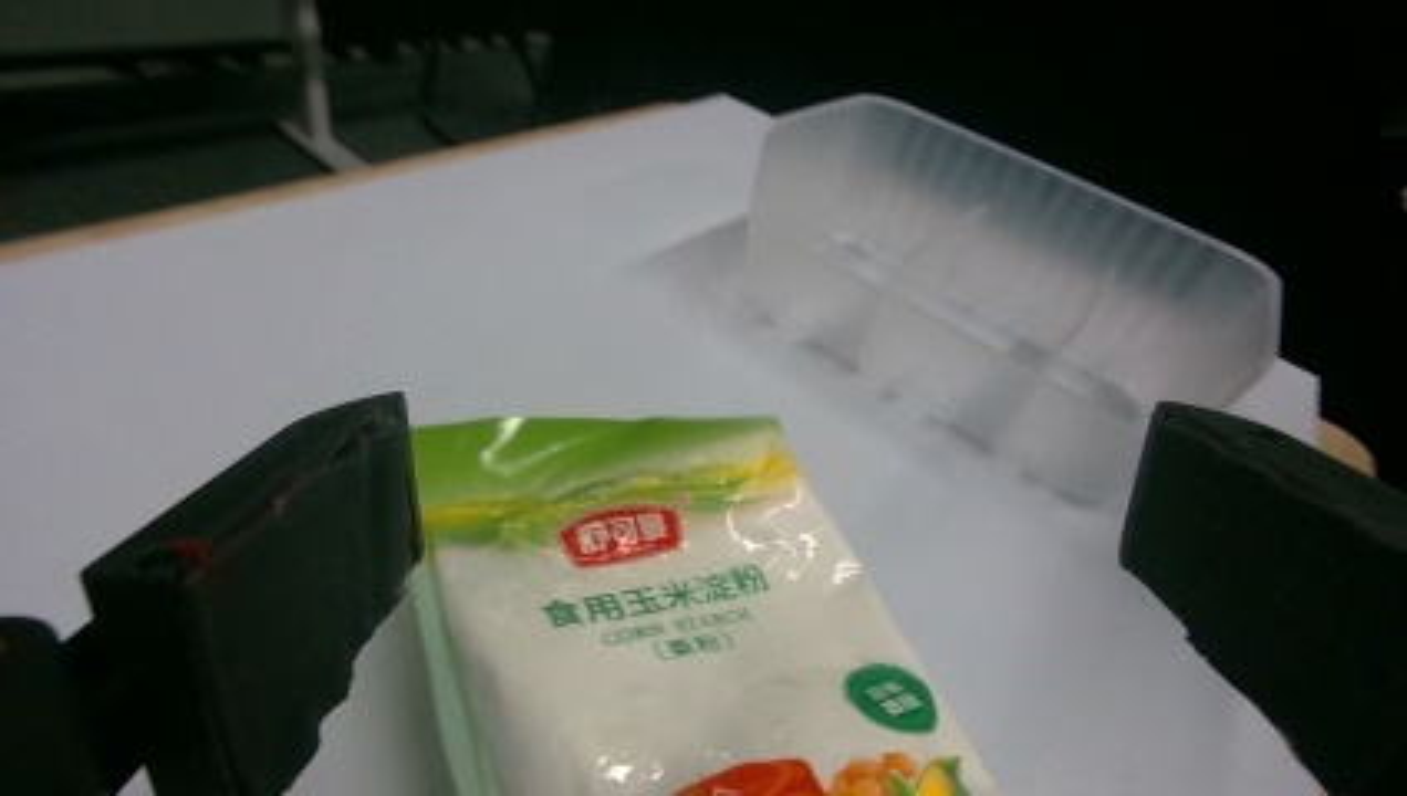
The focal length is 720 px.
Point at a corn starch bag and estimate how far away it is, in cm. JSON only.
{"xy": [671, 655], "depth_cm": 19.1}
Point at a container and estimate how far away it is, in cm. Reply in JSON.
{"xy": [1027, 306], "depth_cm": 41.8}
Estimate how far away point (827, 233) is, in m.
0.45
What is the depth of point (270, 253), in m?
0.33
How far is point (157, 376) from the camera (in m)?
0.26
